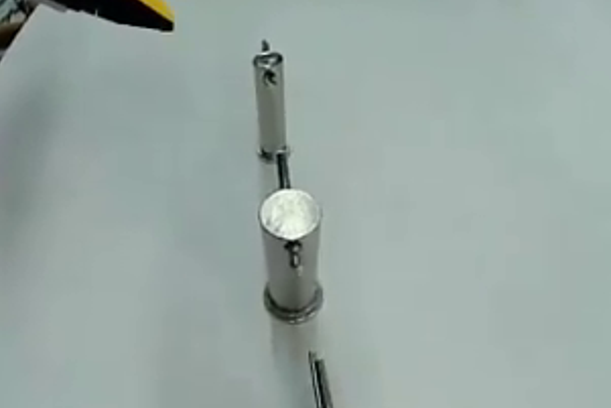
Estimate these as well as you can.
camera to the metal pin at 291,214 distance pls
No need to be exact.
13 cm
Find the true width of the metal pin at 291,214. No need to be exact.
2 cm
